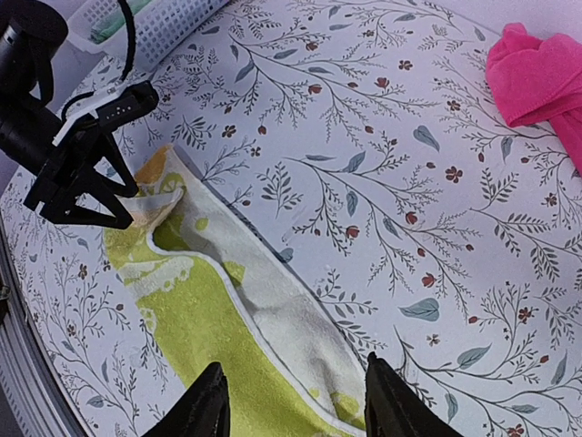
Prompt: Is the spot at pixel 284,371 out past 4in from the camera? True or false?
Response: True

Prompt: Camera distance of the spot at pixel 434,125? Reply in plain English.
Response: Along the camera's viewing axis, the spot at pixel 434,125 is 10.9in out.

Prompt: Has the spot at pixel 515,323 got more than 6in of space between it and the camera? True or false?
Response: True

